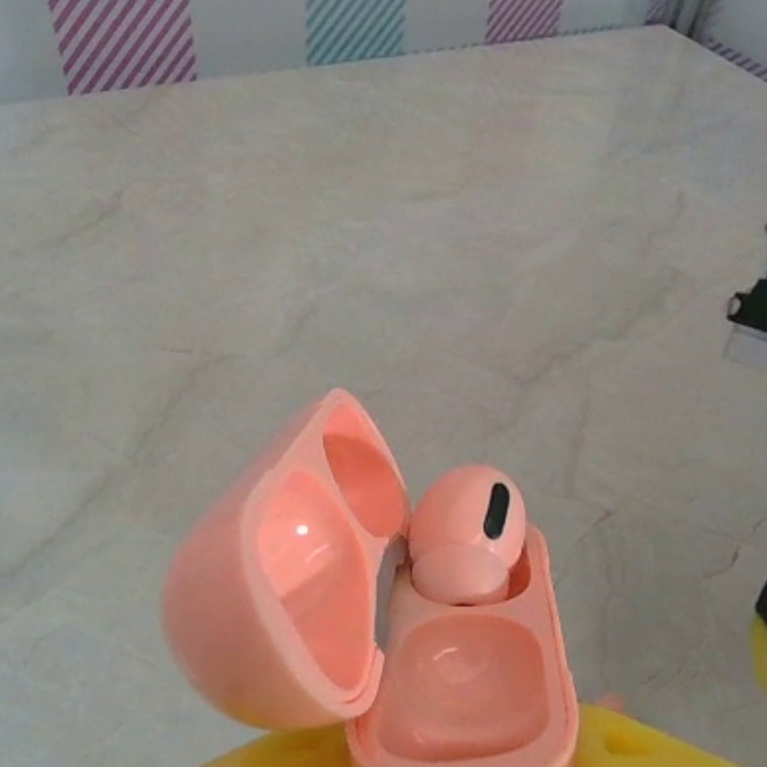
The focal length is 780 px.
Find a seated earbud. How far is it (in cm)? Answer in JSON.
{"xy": [466, 536], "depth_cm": 9.2}
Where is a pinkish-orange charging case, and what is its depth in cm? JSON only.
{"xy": [458, 714], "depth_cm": 7.2}
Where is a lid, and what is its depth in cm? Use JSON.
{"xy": [268, 611], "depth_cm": 6.0}
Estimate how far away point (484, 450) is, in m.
0.335
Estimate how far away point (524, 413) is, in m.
0.355
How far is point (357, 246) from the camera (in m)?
0.423
